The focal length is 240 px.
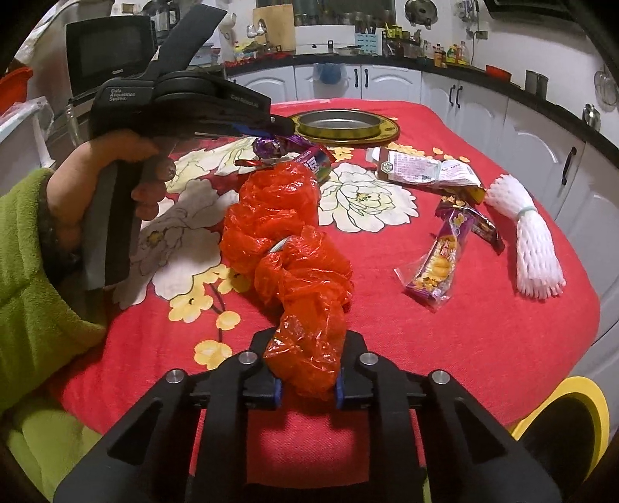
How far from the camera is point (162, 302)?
0.142 meters

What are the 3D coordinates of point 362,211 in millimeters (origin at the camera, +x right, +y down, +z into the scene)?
(47, -36, 198)

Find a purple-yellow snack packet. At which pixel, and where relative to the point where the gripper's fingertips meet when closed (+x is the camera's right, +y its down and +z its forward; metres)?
(445, 255), offset (0.095, -0.036, 0.017)

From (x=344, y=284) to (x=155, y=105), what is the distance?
0.138 meters

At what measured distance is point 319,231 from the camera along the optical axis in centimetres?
12.2

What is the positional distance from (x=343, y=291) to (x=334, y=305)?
0.046ft

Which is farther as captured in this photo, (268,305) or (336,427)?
(268,305)

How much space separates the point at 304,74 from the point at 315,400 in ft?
5.148

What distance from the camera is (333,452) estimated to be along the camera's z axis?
0.083 meters

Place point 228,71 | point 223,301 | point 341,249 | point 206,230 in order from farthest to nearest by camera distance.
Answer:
point 228,71
point 206,230
point 341,249
point 223,301

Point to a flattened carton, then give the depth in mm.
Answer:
(422, 170), 216 mm

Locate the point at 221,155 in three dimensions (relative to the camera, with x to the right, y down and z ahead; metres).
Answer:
(-0.114, -0.130, 0.282)

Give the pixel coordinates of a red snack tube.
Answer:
(315, 162)

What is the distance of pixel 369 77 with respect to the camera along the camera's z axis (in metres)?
1.143

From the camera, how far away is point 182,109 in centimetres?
9.9

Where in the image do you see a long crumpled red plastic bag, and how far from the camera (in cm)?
(286, 231), 12.0 cm

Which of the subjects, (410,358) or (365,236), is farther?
(365,236)

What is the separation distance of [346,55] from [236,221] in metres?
1.534

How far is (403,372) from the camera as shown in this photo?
0.071 meters

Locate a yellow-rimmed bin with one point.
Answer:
(573,426)

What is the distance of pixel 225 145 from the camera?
0.319m

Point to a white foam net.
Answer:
(530, 239)

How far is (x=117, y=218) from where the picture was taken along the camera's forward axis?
0.116m
